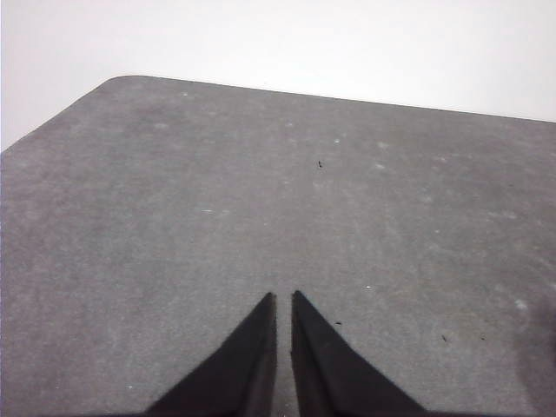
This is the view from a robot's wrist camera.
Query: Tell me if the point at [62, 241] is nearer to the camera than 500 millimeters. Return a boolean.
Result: True
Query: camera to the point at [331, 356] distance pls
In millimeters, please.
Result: It's about 83 millimeters away.
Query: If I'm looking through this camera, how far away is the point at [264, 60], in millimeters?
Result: That's 667 millimeters.
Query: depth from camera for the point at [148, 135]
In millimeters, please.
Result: 498 millimeters, roughly.
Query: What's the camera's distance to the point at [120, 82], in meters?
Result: Around 0.669 meters.
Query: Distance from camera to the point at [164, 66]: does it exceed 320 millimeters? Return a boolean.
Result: True
